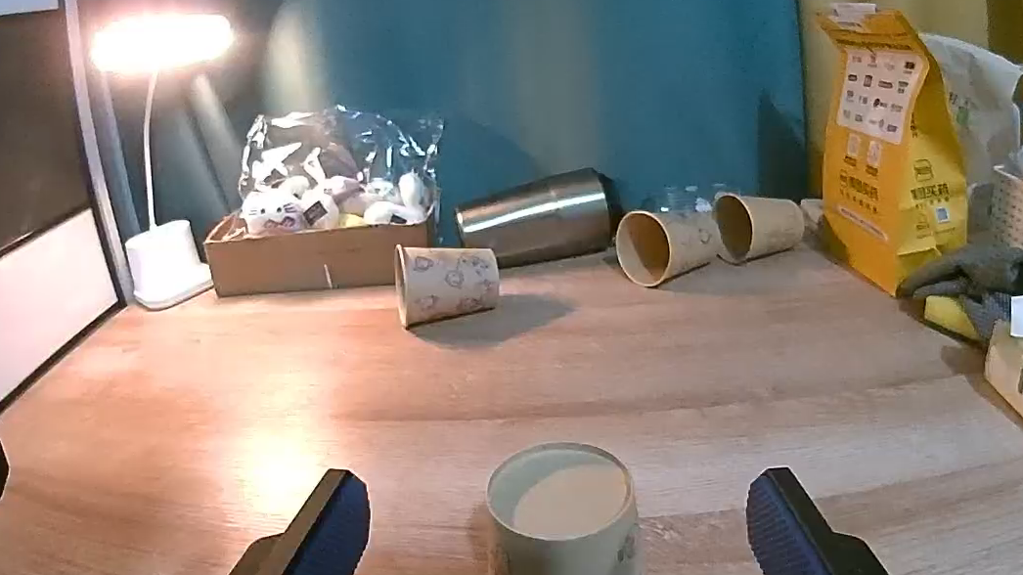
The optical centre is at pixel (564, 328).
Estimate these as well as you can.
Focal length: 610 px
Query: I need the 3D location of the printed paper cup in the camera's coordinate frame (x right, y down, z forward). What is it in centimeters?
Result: 0.3, 8.5, 18.8
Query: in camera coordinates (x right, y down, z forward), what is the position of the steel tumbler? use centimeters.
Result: -2.5, -8.1, 59.3
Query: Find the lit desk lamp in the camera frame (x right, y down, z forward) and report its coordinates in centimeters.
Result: -46.1, -6.1, 58.7
